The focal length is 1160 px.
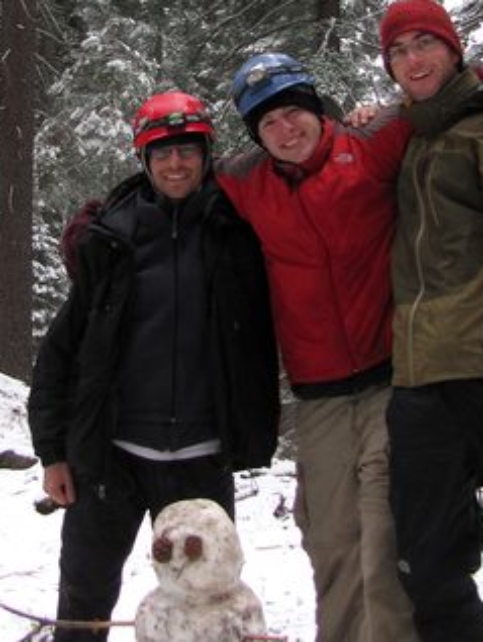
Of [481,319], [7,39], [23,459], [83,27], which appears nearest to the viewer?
[481,319]

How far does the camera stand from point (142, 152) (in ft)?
12.1

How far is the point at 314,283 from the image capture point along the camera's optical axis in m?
3.65

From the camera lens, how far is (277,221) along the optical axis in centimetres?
362

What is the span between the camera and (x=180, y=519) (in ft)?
9.88

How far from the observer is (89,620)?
3.81m

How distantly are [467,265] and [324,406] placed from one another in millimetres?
699

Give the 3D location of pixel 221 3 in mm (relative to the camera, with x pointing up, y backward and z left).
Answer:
(4939, -17619, 303)

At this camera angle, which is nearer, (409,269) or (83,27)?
(409,269)

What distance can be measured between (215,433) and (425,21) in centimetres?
141

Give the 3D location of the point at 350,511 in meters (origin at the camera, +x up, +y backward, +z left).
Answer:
(-0.59, -3.76, -0.34)

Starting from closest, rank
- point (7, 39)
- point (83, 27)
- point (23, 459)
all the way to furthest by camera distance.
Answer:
1. point (23, 459)
2. point (7, 39)
3. point (83, 27)

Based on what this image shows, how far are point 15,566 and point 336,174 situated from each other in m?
2.87

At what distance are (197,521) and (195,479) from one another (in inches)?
29.4

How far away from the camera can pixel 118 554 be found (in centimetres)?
381

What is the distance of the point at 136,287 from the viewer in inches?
145

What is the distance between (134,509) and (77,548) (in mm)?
216

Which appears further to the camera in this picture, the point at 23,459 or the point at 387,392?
the point at 23,459

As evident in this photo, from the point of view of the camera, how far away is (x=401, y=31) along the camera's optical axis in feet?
11.2

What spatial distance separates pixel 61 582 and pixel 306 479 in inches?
33.9

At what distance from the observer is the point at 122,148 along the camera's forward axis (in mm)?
16908

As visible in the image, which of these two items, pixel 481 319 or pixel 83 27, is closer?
pixel 481 319

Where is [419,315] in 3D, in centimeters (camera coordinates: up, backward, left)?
(2, -340, -51)
